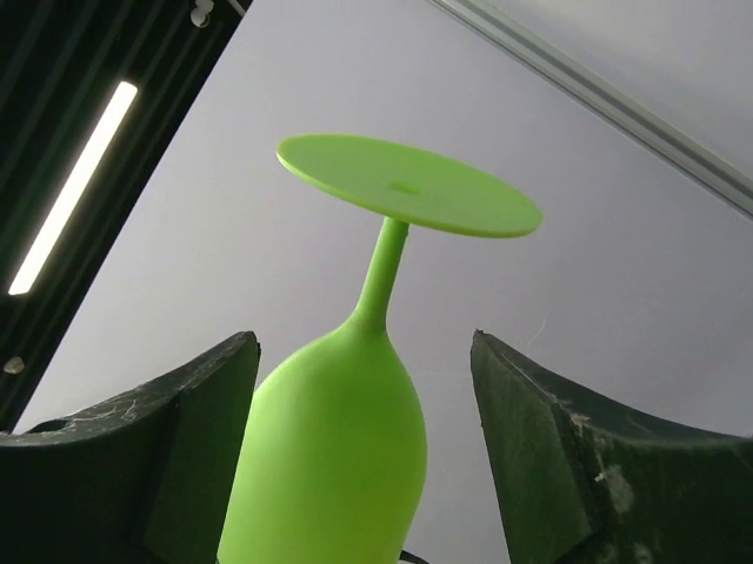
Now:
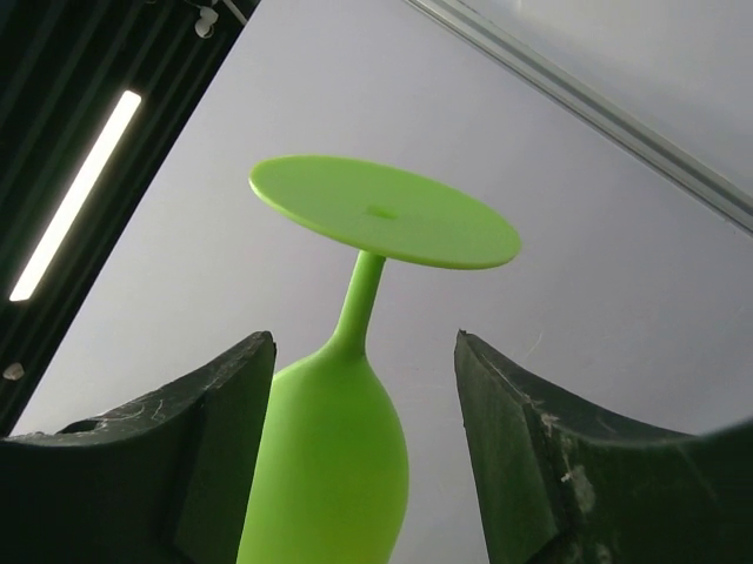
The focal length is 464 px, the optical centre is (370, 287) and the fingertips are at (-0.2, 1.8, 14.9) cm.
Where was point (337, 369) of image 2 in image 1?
[357, 345]
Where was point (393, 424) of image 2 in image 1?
[412, 403]
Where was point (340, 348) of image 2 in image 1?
[362, 323]
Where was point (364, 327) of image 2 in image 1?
[385, 302]
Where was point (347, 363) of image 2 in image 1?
[368, 339]
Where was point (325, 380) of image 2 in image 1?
[345, 356]
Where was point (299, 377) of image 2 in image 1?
[317, 356]
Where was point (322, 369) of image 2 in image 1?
[343, 345]
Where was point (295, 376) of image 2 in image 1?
[313, 355]
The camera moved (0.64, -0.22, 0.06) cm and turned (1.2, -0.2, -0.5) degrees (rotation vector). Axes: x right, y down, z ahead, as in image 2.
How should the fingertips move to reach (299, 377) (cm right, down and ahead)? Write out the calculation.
Match in image 1: (317, 356)
Lens distortion: small
With the camera's turn undone = (317, 356) rotated by (-1.2, 0.2, 0.5) degrees = (318, 365)
Disparity in x = 318 - 299 = 19 px
Pixels from centre = 318 - 370 = -52 px
Depth = (focal length * move right - pixels from centre * move ahead) / disparity = (464 * 0.64 - (-52) * 0.06) / 19 = (296.96 - (-3.12)) / 19 = 300.08 / 19 = 15.8 cm
Right of the camera = (x - centre x) * depth / focal length = (299 - 370) * 15.8 / 464 = -2.4 cm
Down from the camera = (y - centre y) * depth / focal length = (377 - 287) * 15.8 / 464 = 3.1 cm
Offset = (right, down, depth) - fingertips = (-2.4, 3.1, 15.8) - (-0.2, 1.8, 14.9) = (-2.2, 1.3, 0.9) cm
Would closing now pinch that exact spot? maybe
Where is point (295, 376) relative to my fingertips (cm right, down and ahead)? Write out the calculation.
Match in image 1: (313, 355)
Lens distortion: small
With the camera's turn undone = (313, 355) rotated by (-1.2, 0.2, 0.5) degrees = (314, 364)
Disparity in x = 314 - 295 = 19 px
Pixels from centre = 314 - 370 = -56 px
Depth = (focal length * move right - pixels from centre * move ahead) / disparity = (464 * 0.64 - (-56) * 0.06) / 19 = (296.96 - (-3.36)) / 19 = 300.32 / 19 = 15.8 cm
Right of the camera = (x - centre x) * depth / focal length = (295 - 370) * 15.8 / 464 = -2.6 cm
Down from the camera = (y - centre y) * depth / focal length = (376 - 287) * 15.8 / 464 = 3.0 cm
Offset = (right, down, depth) - fingertips = (-2.6, 3.0, 15.8) - (-0.2, 1.8, 14.9) = (-2.4, 1.2, 0.9) cm
Would closing now pinch that exact spot? maybe
